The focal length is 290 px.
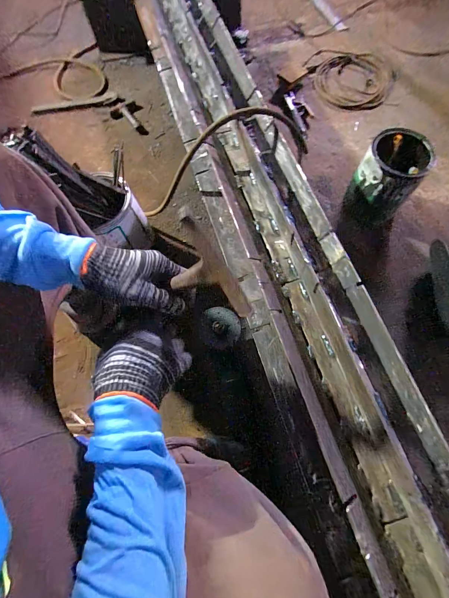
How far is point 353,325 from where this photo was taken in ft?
1.527

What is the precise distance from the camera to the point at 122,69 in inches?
44.30

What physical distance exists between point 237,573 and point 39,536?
0.630ft

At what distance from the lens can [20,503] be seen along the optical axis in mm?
293

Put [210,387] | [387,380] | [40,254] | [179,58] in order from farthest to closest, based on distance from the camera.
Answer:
[179,58], [210,387], [387,380], [40,254]

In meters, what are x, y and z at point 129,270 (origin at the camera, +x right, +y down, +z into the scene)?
(-0.105, -0.031, 0.322)

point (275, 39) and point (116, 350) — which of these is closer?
point (116, 350)

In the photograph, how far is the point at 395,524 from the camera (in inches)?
15.19

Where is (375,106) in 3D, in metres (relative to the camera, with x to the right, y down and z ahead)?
(0.570, -0.724, 1.038)

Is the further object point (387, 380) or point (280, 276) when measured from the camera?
point (280, 276)

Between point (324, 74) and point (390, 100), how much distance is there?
0.921 ft

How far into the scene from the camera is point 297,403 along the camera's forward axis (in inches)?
19.50

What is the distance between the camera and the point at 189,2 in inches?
31.61

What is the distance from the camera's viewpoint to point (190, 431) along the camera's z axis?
0.657 meters

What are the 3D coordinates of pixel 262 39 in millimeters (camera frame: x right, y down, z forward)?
(160, -1077, 1163)

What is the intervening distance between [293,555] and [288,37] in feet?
5.388

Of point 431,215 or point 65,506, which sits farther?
point 431,215

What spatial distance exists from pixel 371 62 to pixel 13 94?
1411 millimetres

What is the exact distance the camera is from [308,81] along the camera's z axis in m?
1.079

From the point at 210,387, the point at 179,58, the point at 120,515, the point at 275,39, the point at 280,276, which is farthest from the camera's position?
the point at 275,39

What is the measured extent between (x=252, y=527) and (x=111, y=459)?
0.161 meters

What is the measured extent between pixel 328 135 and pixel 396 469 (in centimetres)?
102.9

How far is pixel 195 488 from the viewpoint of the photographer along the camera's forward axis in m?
0.339
